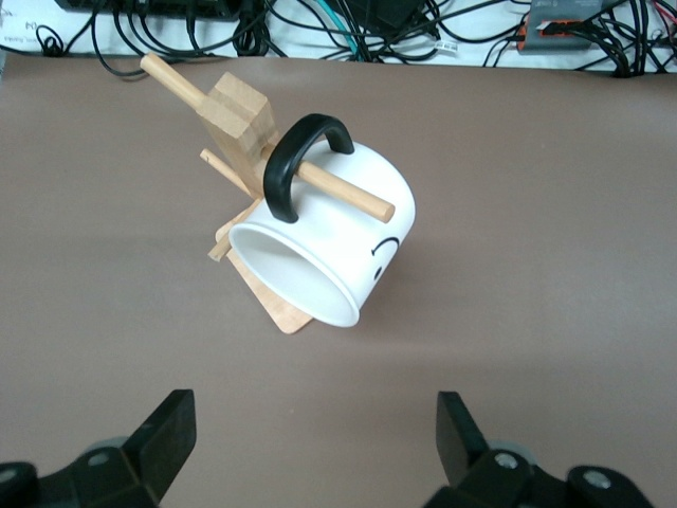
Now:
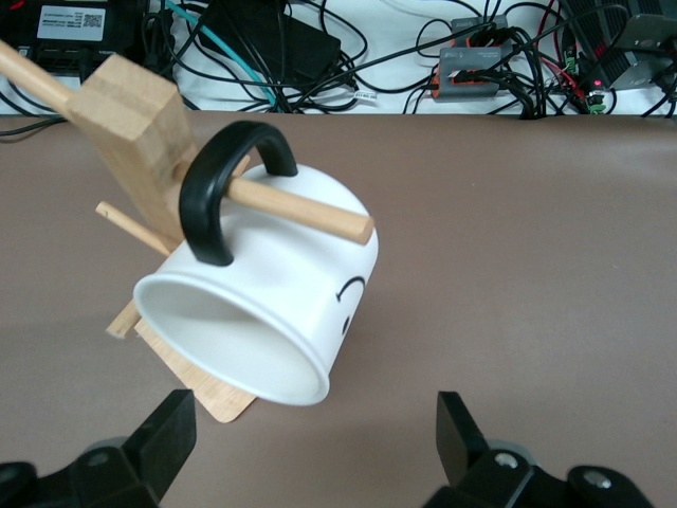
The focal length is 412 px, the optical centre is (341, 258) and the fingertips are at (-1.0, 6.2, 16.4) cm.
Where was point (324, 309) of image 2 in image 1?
[361, 260]
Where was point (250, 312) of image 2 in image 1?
[306, 258]
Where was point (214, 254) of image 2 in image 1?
[284, 214]
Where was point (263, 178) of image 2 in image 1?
[327, 154]
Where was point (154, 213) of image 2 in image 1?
[246, 174]
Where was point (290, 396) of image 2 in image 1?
[334, 321]
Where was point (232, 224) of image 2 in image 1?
[299, 191]
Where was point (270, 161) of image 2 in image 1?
[333, 142]
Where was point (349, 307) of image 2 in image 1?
[382, 260]
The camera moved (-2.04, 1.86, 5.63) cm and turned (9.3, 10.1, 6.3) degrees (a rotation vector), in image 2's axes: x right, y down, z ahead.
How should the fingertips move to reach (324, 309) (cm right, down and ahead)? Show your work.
In image 1: (361, 260)
Lens distortion: small
Without the rotation = (361, 260) rotated by (-9.3, -10.1, -6.3) degrees = (292, 330)
Parallax in x = 292 - 324 = -32 px
Pixels from centre = 292 - 341 = -49 px
Depth = (focal length * move right - pixels from centre * move ahead) / parallax = (412 * (-2.04) - (-49) * 5.63) / (-32) = (-840.48 - (-275.87)) / (-32) = -564.61 / (-32) = 17.6 cm
Right of the camera = (x - centre x) * depth / focal length = (324 - 341) * 17.6 / 412 = -0.7 cm
Down from the camera = (y - centre y) * depth / focal length = (309 - 258) * 17.6 / 412 = 2.2 cm
From the fingertips = (right, down, depth) - fingertips = (-0.7, 2.2, 17.6) - (-1.0, 6.2, 16.4) = (0.3, -4.0, 1.2) cm
Is that point where the fingertips would close? no
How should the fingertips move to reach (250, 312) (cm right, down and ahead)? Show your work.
In image 1: (306, 258)
Lens distortion: small
Without the rotation = (306, 258) rotated by (-9.3, -10.1, -6.3) degrees = (234, 335)
Parallax in y = 335 - 312 = 23 px
Pixels from centre = 335 - 258 = 77 px
Depth = (focal length * move down - pixels from centre * move ahead) / parallax = (412 * 1.86 - 77 * 5.63) / 23 = (766.32 - 433.51) / 23 = 332.81 / 23 = 14.5 cm
Right of the camera = (x - centre x) * depth / focal length = (250 - 341) * 14.5 / 412 = -3.2 cm
Down from the camera = (y - centre y) * depth / focal length = (312 - 258) * 14.5 / 412 = 1.9 cm
From the fingertips = (right, down, depth) - fingertips = (-3.2, 1.9, 14.5) - (-1.0, 6.2, 16.4) = (-2.2, -4.3, -1.9) cm
Is that point where the fingertips would close? no
